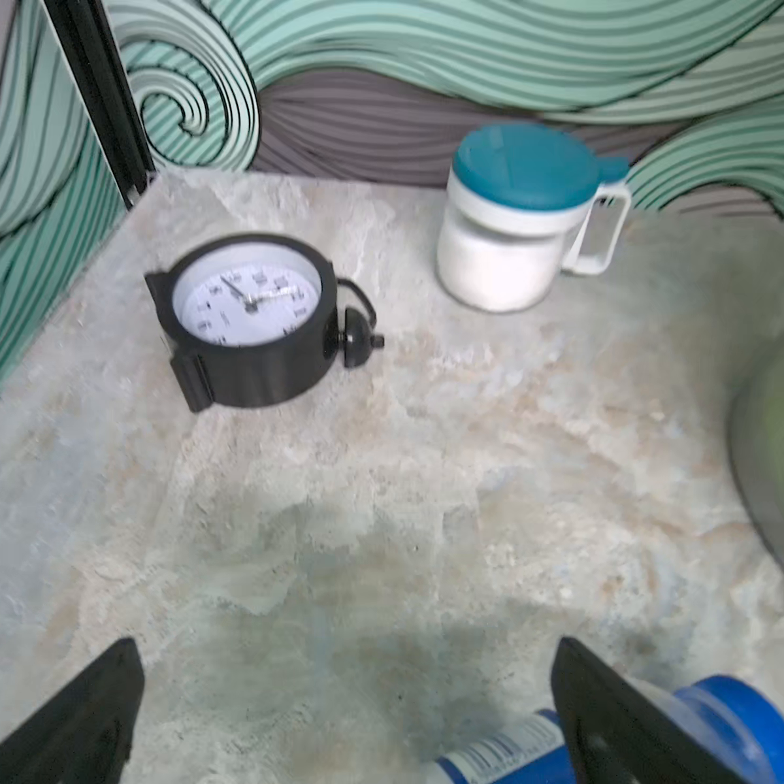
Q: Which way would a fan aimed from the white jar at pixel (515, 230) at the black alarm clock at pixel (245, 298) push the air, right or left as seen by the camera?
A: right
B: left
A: B
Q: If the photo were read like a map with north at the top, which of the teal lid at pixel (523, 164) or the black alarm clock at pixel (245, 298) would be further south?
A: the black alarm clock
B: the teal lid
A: A
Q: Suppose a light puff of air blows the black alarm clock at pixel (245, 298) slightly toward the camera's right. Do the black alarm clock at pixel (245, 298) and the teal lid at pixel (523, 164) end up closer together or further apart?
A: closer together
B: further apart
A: A
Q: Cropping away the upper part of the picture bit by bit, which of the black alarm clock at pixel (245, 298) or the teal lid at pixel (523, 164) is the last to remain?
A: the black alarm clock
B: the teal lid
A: A
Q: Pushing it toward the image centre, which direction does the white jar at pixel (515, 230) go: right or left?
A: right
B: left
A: B
